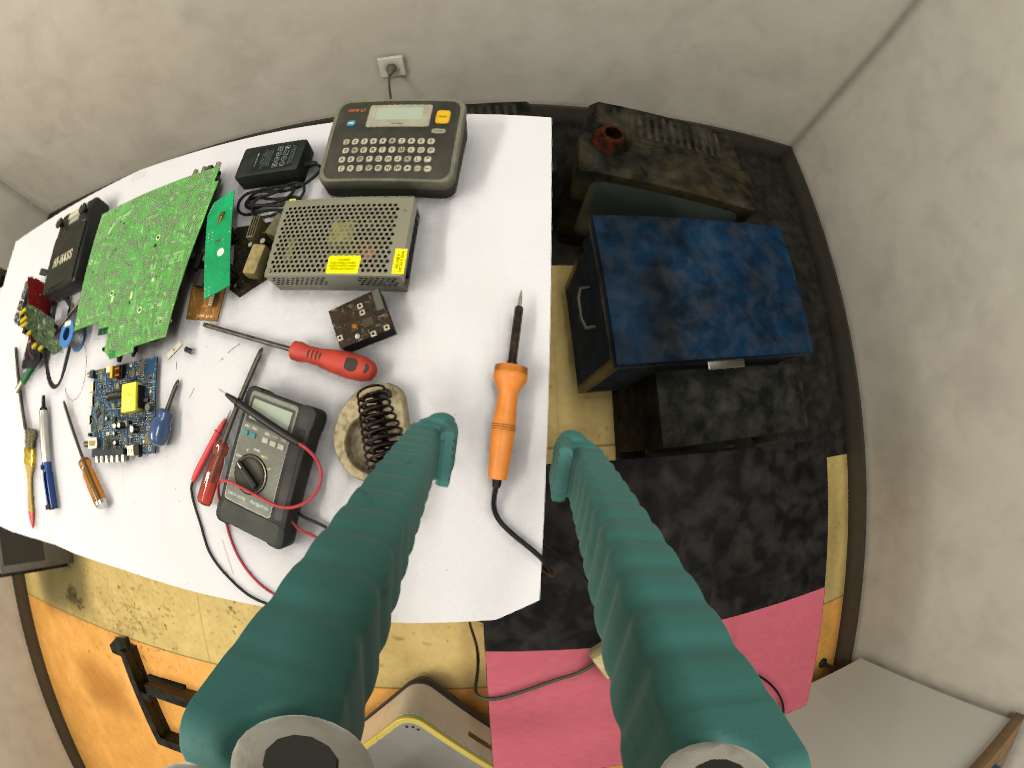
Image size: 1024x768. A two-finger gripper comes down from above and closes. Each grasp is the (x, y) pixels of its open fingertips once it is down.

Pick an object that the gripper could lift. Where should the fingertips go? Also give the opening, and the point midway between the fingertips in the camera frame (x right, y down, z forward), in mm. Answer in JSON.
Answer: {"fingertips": [[477, 472], [520, 468]], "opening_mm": 43, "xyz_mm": [-13, 85, 405]}

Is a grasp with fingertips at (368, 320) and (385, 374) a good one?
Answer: No

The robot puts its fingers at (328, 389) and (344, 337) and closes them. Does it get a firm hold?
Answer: No

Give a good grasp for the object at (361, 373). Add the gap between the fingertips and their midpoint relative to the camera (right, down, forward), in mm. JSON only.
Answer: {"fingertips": [[326, 337], [340, 391]], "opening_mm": 63, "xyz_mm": [-189, -21, 415]}

